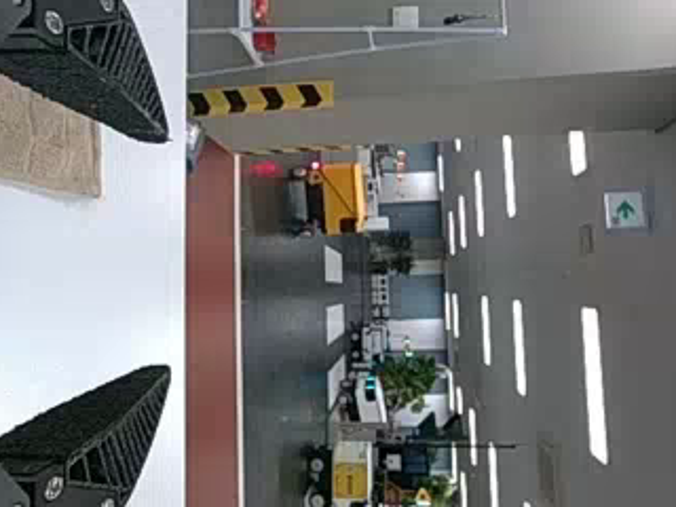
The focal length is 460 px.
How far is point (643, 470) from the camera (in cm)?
310.4
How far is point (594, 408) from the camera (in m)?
3.816
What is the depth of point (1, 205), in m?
0.329
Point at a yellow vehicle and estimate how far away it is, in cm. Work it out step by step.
Pixel: (324, 184)
Edges: (325, 166), (332, 236)
Apparent size = √((332 − 325)² + (236 − 166)²) = 70 px
Real size ≈ 72.9 cm
Depth = focal length × real size ÷ apparent size = 460 × 72.9 ÷ 70 = 479.1 cm
